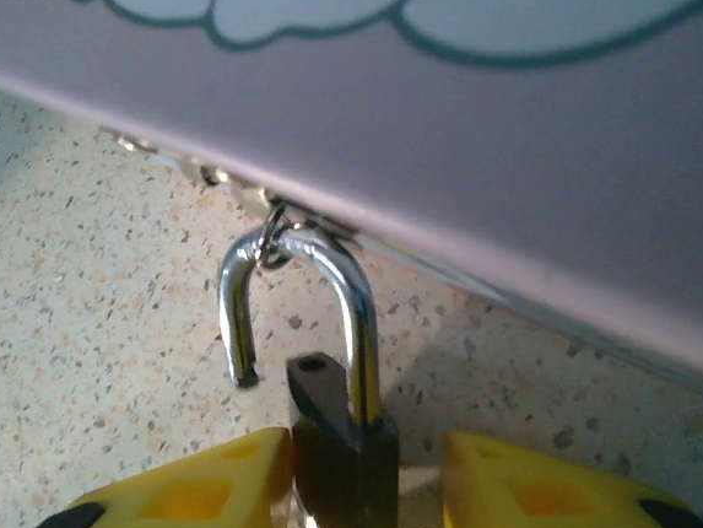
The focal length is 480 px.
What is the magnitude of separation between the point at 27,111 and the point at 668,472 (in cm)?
23.4

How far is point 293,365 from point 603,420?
5.7cm

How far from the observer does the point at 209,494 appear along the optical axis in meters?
0.072

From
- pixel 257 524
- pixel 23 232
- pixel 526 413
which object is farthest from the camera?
pixel 23 232

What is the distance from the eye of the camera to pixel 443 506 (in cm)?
8.6

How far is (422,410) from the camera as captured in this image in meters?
0.097

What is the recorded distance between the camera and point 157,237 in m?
0.143

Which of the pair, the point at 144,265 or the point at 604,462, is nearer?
the point at 604,462

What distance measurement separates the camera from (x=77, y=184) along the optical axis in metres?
0.166

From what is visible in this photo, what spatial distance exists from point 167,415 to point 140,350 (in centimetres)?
2.1

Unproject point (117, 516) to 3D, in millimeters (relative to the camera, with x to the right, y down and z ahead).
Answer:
(-30, 33, 61)

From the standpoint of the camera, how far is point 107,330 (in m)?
0.144

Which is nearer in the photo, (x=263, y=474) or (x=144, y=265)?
(x=263, y=474)

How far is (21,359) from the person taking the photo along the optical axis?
0.524 ft

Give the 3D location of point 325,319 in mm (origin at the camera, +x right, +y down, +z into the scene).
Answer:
(-6, 13, 112)

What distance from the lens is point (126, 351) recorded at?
0.138 meters

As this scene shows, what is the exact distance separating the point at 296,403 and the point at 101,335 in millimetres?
89

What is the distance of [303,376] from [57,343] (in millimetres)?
107

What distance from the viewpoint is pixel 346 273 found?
2.61 inches

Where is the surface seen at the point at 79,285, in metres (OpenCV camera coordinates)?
(-0.087, 0.007, 0.154)

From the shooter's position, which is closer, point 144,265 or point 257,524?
point 257,524

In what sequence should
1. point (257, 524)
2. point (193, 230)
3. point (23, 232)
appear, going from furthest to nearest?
point (23, 232) > point (193, 230) > point (257, 524)
